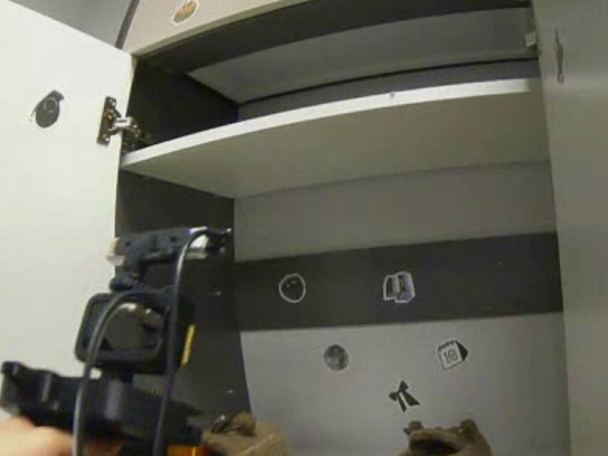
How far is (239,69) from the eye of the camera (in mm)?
684

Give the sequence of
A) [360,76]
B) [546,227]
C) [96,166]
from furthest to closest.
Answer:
[360,76], [546,227], [96,166]

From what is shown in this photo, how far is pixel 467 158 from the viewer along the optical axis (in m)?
0.632

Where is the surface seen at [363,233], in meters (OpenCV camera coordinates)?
(0.088, 0.009, 0.735)

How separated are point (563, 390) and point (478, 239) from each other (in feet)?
0.879

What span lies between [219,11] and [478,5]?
29.3 cm

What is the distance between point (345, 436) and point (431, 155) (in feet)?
1.565

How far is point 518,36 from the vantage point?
55.5 centimetres

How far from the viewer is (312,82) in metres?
0.744

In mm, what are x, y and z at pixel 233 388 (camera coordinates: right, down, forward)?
(-123, 271, 740)

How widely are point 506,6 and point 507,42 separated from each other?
4.16 inches

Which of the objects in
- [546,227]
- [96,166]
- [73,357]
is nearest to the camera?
[73,357]

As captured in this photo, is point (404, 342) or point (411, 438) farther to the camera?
point (404, 342)

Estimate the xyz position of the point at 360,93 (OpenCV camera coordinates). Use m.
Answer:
(0.073, -0.230, 0.734)

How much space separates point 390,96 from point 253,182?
0.324m

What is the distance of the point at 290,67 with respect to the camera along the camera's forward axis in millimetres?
686

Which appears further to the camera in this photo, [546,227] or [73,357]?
[546,227]

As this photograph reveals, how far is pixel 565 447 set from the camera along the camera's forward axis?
0.522m

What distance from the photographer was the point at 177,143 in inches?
22.06

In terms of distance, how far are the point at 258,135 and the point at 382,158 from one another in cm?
19.0

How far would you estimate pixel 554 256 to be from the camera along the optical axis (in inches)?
23.83

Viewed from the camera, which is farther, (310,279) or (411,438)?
(310,279)

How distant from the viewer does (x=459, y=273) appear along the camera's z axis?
66.0cm
